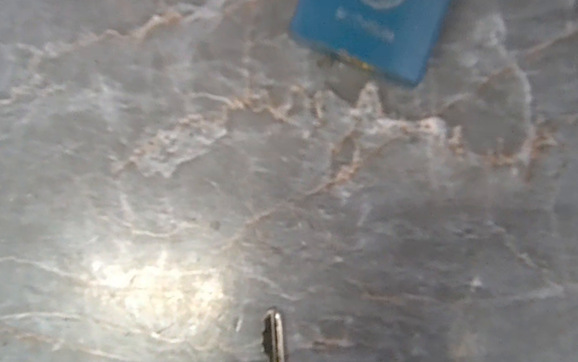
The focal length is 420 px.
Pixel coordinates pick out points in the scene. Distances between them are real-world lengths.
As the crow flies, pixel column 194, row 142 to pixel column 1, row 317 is 6.2 centimetres.
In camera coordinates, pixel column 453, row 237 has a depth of 8.4 centimetres.
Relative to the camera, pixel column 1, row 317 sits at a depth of 9.9 centimetres.
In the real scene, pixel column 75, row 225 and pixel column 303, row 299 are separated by 5.3 centimetres, point to point.
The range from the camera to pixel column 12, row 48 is 9.0 centimetres.
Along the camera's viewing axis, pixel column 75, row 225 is 9.4 centimetres out.
